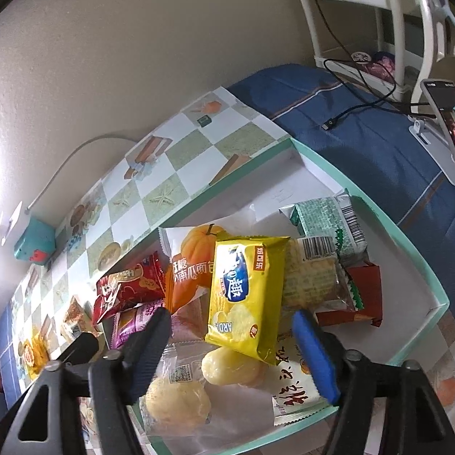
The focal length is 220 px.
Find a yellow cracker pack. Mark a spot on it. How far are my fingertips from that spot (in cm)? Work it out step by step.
Where the fingertips would meet: at (231, 313), depth ≈ 12.9 cm
Yellow cracker pack: at (248, 286), depth ≈ 13.6 cm
Forward = object depth − fingertip depth = 13.6 − 12.9 = 0.7 cm
Right of the fingertips ≈ 1.0 cm
Down from the fingertips ≈ -1.5 cm
Total distance = √(forward² + right² + down²) = √(0.7² + 1.0² + (-1.5)²) = 1.9 cm
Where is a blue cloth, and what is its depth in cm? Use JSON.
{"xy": [371, 124], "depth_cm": 22.2}
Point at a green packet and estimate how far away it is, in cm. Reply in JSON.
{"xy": [327, 221], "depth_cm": 17.1}
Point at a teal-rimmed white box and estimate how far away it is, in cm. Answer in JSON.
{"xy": [407, 243], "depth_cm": 14.1}
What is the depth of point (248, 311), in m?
0.13
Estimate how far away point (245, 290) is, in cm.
13.7
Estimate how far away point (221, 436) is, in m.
0.16
